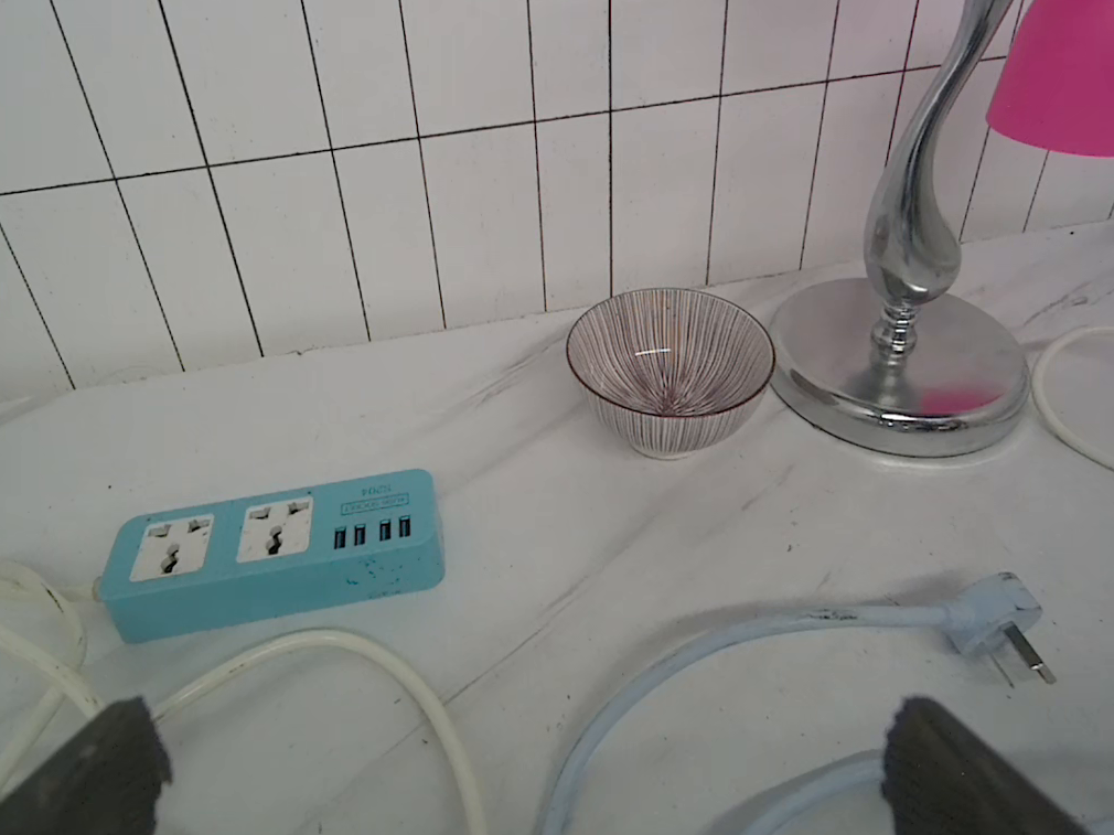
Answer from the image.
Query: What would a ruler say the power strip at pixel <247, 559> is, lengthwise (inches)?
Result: Estimated 6.1 inches.
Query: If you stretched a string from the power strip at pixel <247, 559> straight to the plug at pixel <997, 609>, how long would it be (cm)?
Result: Estimated: 33.0 centimeters.
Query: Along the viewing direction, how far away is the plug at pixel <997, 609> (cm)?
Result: Around 32.0 centimeters.
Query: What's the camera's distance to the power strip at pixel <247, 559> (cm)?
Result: The depth is 34.1 centimeters.
